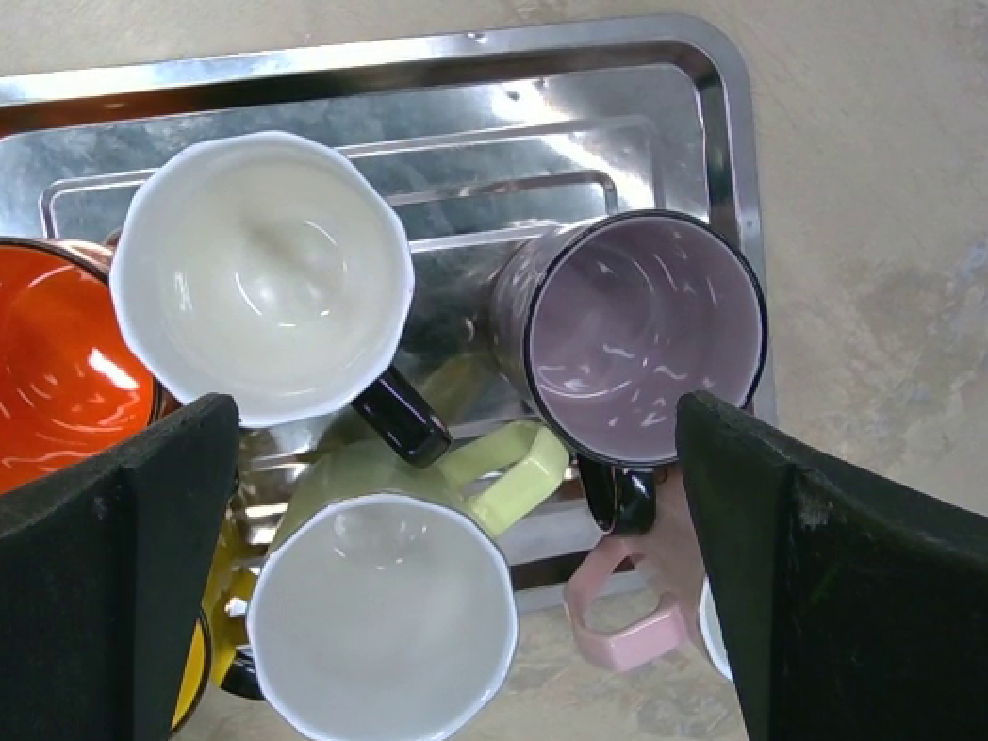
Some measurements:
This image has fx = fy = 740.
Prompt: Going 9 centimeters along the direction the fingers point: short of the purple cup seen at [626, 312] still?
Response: yes

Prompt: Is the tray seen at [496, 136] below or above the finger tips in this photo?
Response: above

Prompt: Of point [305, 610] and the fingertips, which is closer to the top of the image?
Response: the fingertips

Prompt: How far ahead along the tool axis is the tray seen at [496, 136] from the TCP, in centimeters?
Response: approx. 19 centimeters

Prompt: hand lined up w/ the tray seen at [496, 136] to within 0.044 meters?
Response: no

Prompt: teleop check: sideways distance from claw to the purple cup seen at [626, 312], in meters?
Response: 0.08 meters to the right

